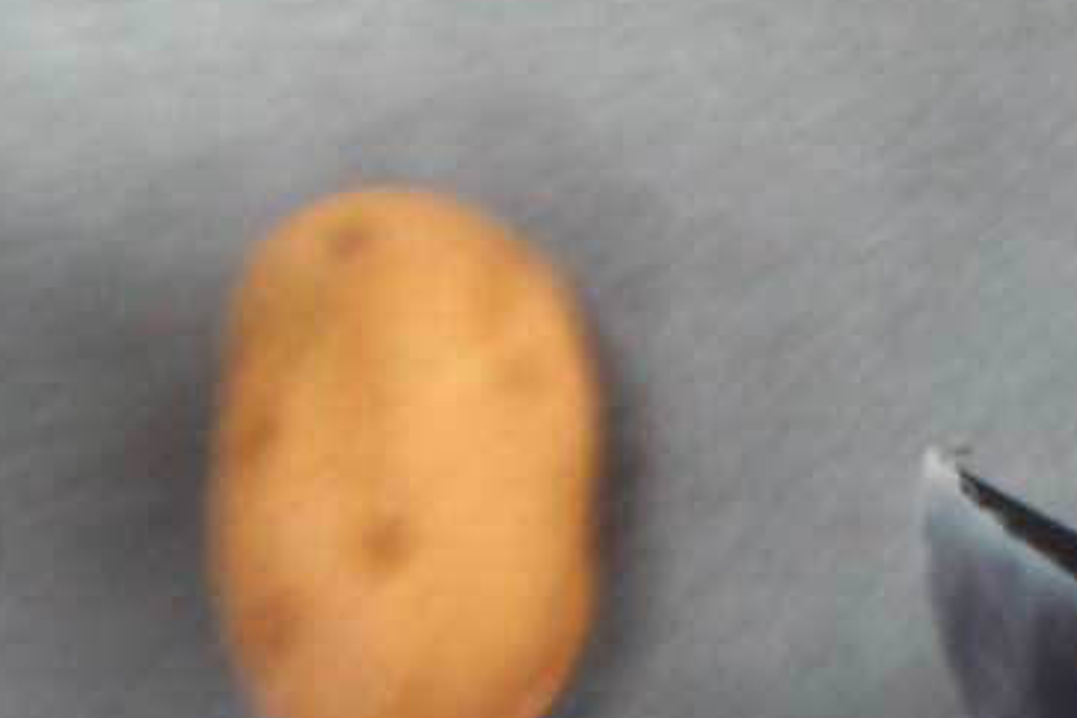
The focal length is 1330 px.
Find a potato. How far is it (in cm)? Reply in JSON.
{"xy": [402, 505], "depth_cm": 18.2}
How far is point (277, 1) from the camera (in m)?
0.27
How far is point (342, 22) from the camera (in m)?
0.27
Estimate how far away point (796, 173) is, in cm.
25.9
